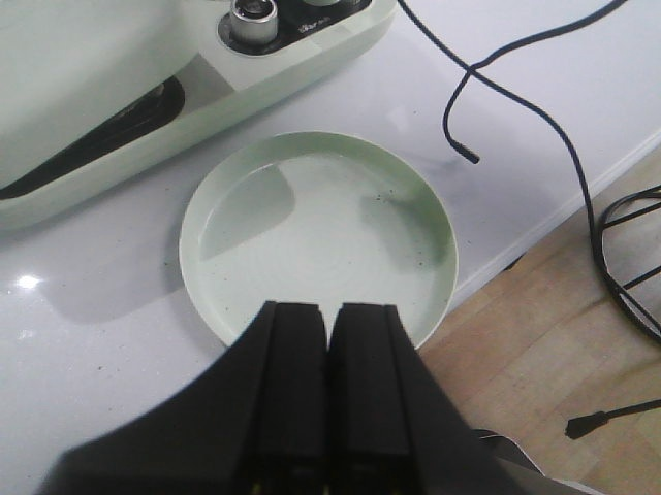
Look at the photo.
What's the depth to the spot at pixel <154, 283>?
0.33 m.
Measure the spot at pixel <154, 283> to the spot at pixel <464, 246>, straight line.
0.22 m.
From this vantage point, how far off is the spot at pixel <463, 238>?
0.38 m.
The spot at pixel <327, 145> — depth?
0.39 m.
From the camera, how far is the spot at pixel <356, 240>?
0.36 m.
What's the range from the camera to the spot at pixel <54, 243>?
0.34 m.
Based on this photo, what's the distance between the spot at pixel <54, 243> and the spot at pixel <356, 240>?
0.20 m.
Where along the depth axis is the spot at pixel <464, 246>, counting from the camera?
0.37 m.
